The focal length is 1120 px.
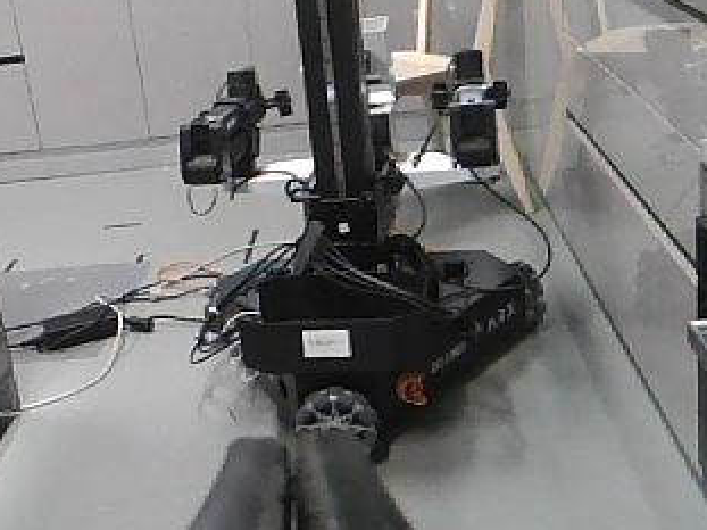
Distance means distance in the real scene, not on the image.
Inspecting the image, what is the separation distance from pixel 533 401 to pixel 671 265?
0.552 meters

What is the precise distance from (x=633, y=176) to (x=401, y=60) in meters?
0.984

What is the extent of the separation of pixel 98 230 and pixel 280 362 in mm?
1609

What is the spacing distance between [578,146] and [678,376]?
2.168ft

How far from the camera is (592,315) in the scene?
2.459 m

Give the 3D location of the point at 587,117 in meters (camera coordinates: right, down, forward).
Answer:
(0.430, -0.273, 2.102)

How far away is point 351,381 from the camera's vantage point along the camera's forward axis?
6.531ft

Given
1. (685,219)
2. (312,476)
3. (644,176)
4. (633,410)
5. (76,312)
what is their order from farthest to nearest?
(76,312) → (633,410) → (644,176) → (685,219) → (312,476)

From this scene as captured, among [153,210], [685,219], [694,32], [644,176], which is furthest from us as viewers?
[153,210]

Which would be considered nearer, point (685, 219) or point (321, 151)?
point (685, 219)

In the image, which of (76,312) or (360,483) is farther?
(76,312)

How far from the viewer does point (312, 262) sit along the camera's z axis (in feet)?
6.643

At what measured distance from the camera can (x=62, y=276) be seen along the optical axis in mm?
3046

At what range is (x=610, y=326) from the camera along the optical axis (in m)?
2.387

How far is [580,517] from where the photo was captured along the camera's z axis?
1781 mm

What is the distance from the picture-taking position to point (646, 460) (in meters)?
1.910

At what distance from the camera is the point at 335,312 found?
6.698 feet

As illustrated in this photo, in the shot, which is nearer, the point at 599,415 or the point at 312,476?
the point at 312,476

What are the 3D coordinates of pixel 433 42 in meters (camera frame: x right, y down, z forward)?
(0.233, -0.657, 3.320)

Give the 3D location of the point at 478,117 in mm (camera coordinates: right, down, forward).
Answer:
(225, -268, 2048)

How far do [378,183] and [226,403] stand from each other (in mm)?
533

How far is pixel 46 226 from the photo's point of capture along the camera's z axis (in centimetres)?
350.0

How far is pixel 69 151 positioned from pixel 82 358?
1637 mm
